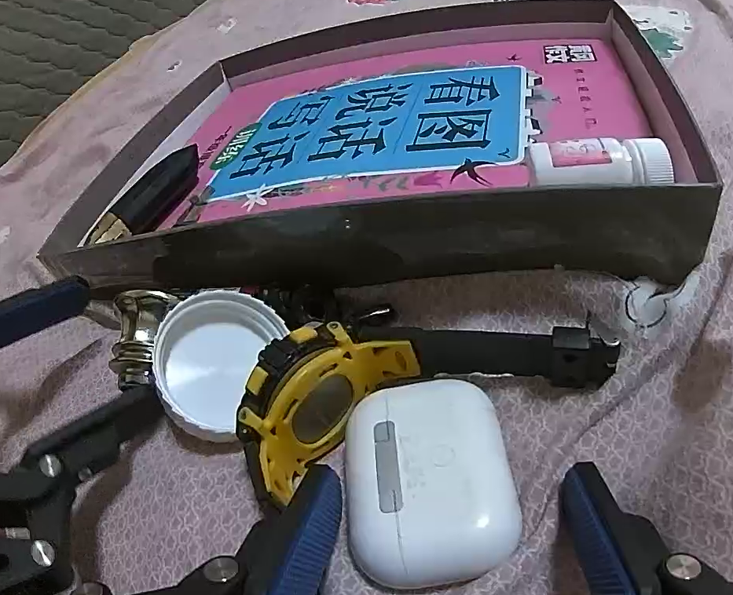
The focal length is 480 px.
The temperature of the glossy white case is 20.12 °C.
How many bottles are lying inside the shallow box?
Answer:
There is one bottle lying inside the shallow box.
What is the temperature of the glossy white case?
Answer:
The temperature of the glossy white case is 20.12 °C.
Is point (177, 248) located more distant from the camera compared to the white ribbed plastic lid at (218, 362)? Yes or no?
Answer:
Yes
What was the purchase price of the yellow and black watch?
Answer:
The purchase price of the watch cannot be determined from the photo.
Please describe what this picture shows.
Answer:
The picture shows a shallow box holding a pink book and other items on a patterned pink cloth, with a watch, a round white lid and a glossy white case in front of it and dark gripper parts at the edges.
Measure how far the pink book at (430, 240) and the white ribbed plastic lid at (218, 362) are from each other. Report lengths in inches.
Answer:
3.1
